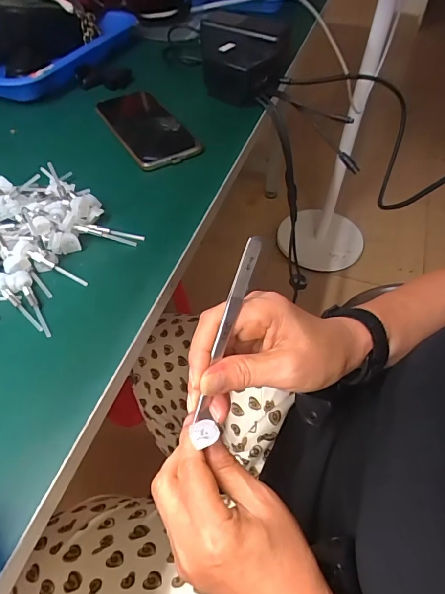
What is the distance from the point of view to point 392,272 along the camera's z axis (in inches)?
50.24

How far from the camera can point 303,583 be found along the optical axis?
0.219m

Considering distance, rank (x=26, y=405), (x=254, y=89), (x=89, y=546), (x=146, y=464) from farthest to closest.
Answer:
1. (x=146, y=464)
2. (x=254, y=89)
3. (x=89, y=546)
4. (x=26, y=405)

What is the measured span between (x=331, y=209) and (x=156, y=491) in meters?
1.231

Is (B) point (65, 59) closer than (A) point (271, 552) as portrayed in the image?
No

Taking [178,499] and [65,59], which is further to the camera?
[65,59]

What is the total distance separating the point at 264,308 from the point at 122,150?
0.979ft

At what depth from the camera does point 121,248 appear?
14.13 inches

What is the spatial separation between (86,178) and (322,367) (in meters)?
0.327

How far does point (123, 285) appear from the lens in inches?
13.21

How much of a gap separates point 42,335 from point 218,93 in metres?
0.387

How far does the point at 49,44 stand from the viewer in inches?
21.68

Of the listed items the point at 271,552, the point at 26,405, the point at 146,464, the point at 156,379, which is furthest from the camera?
the point at 146,464

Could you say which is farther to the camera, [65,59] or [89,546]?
[65,59]

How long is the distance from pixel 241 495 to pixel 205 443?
1.57 inches

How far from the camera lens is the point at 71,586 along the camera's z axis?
39.4 centimetres

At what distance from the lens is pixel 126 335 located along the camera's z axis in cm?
30.3

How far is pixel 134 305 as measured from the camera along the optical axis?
0.323 metres

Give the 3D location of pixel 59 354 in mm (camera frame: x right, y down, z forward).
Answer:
(-123, 43, 295)

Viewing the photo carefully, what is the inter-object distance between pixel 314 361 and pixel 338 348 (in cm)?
2.8

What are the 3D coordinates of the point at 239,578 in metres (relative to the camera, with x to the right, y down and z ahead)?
(0.009, 0.156, 0.215)

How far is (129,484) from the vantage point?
804 mm

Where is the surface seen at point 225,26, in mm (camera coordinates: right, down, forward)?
(4, -362, 520)
